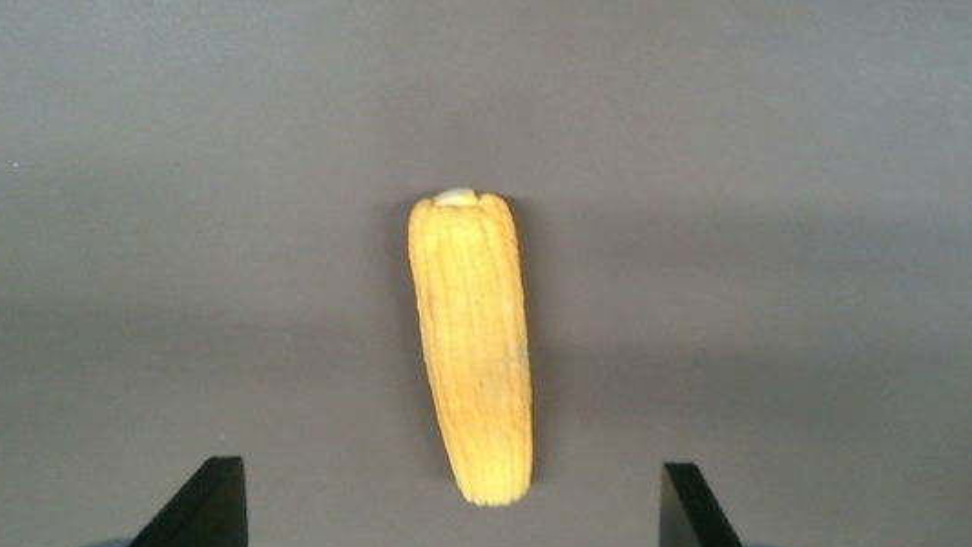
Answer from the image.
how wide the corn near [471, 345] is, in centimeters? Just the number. 4.8
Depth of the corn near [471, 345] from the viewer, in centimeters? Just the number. 32.1
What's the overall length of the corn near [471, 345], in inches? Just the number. 6.1
